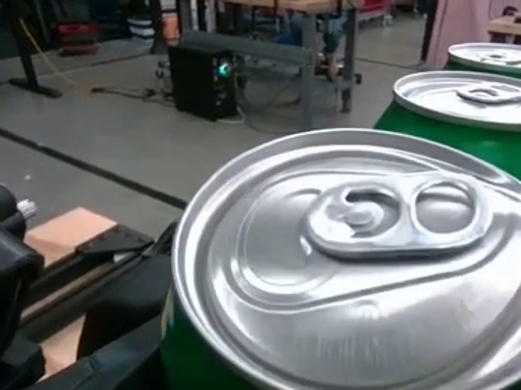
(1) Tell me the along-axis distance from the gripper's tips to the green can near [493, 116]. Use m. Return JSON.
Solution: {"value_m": 0.034}
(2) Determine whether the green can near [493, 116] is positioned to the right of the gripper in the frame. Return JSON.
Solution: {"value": true}
